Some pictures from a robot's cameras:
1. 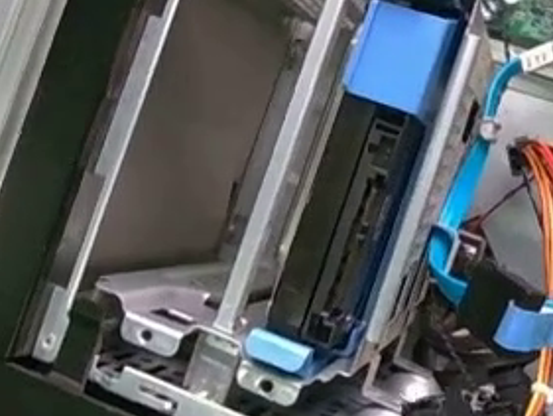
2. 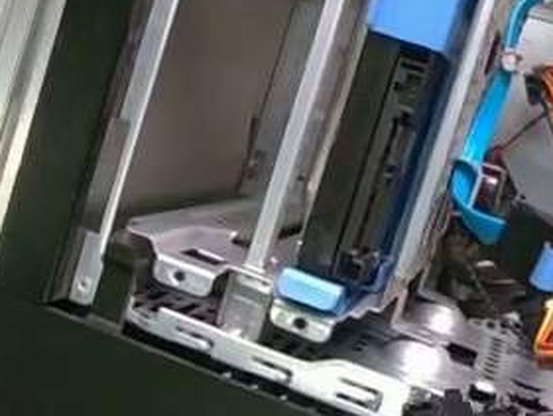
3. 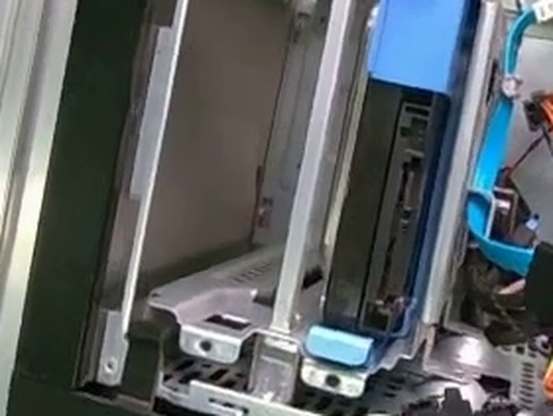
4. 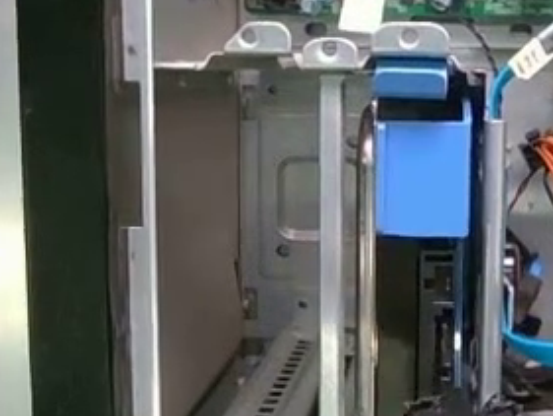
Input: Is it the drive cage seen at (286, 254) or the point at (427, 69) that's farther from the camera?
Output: The drive cage seen at (286, 254).
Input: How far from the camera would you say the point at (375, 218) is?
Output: 17.8 centimeters.
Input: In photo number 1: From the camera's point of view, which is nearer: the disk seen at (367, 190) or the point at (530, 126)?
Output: The disk seen at (367, 190).
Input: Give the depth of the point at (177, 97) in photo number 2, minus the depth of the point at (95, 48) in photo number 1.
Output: 6.5 centimeters.
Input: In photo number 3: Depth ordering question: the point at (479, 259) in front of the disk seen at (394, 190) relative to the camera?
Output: Nope.
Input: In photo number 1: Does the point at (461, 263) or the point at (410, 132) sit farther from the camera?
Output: The point at (461, 263).
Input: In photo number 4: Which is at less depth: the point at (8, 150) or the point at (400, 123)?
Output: The point at (400, 123).
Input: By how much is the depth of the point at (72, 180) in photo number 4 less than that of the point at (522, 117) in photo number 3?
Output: 15.3 centimeters.
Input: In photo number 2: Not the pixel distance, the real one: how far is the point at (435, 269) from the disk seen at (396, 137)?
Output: 11.7 centimeters.
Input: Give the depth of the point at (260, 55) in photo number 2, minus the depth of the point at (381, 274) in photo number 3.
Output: 13.8 centimeters.
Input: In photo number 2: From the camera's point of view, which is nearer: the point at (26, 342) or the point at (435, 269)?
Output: The point at (26, 342).
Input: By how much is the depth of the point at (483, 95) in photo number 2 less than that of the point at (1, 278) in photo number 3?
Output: 16.5 centimeters.
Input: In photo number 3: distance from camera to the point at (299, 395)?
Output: 21.3 centimeters.
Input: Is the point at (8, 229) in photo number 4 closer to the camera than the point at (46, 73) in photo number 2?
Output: Nope.
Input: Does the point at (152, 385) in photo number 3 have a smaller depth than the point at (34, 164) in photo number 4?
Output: Nope.
